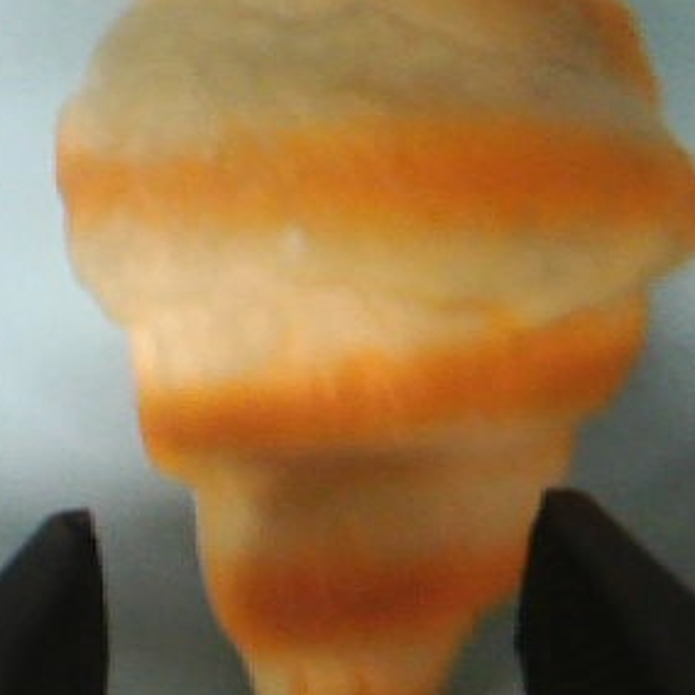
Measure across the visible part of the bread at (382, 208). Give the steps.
Actual size ≈ 7.2 cm
Edge pixels: (116, 322), (656, 92)
Size in the image = √((656 − 116)² + (322 − 92)²) = 587 px
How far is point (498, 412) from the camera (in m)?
0.134
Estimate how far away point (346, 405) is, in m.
0.130
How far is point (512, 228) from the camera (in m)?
0.130
